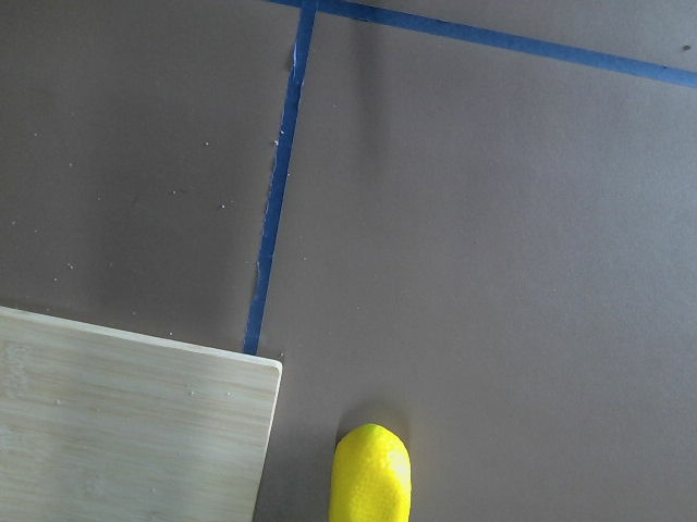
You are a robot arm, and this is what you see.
[request] What's the distance from my viewpoint to the surface at (x=178, y=171)?
[A] 34.2 centimetres
[B] 48.2 centimetres
[reply] A
[request] depth from camera for the surface at (x=31, y=413)
[A] 3.7 centimetres
[B] 7.7 centimetres
[C] 16.1 centimetres
[D] 33.5 centimetres
[reply] D
[request] Is the surface at (x=249, y=82) at less than 10 centimetres from the camera?
[A] No
[B] Yes
[reply] A
[request] how far away is the surface at (x=622, y=339) from the camera in this shot
[A] 36.2 centimetres
[B] 4.1 centimetres
[C] 8.5 centimetres
[D] 17.6 centimetres
[reply] A
[request] Checking: how far is the surface at (x=539, y=330) from my camera right now?
[A] 23.6 centimetres
[B] 35.9 centimetres
[reply] B
